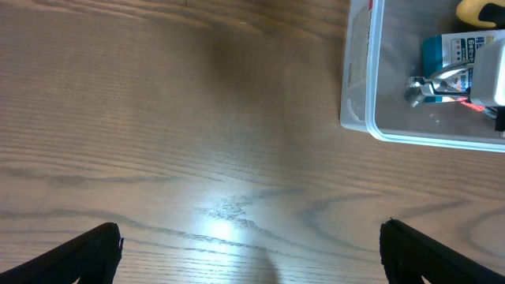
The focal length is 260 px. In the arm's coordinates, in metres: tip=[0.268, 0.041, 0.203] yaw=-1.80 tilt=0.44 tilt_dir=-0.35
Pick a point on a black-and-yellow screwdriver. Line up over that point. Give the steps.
Black-and-yellow screwdriver: at (481, 13)
Where the gripper would land: (243, 165)
Gap right in the image ≈ 0.266 m
Gap up in the image ≈ 0.178 m
Image right, in the arm's axes = (cos(yaw), sin(yaw)) = (cos(-1.80), sin(-1.80)) = (-0.227, -0.974)
Image up, in the arm's axes = (-sin(yaw), cos(yaw)) = (0.974, -0.227)
Move = gap right × image right + gap up × image up = 0.266 × (-0.227, -0.974) + 0.178 × (0.974, -0.227) = (0.113, -0.299) m
Goal = tip + move = (0.268, 0.041) + (0.113, -0.299) = (0.381, -0.258) m
Distance to move = √(0.113² + (-0.299)²) = 0.320 m
Already lined up (within 0.02 m)? 0.320 ≥ 0.02, so no
